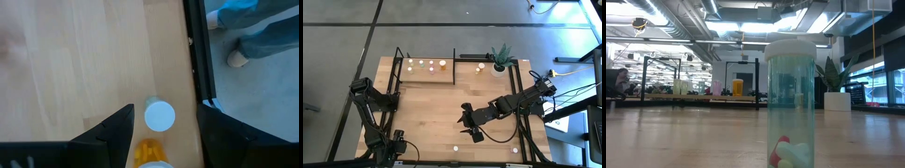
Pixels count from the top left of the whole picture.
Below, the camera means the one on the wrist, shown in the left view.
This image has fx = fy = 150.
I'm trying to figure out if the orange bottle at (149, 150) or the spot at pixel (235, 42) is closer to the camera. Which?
The orange bottle at (149, 150) is closer to the camera.
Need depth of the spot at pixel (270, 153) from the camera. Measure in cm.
Depth: 4.5 cm.
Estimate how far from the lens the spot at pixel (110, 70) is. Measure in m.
0.185 m.
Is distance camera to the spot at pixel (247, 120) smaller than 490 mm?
No.
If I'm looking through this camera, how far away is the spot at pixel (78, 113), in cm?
The depth is 18.3 cm.
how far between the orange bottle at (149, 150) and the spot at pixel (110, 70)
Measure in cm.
About 10.8 cm.
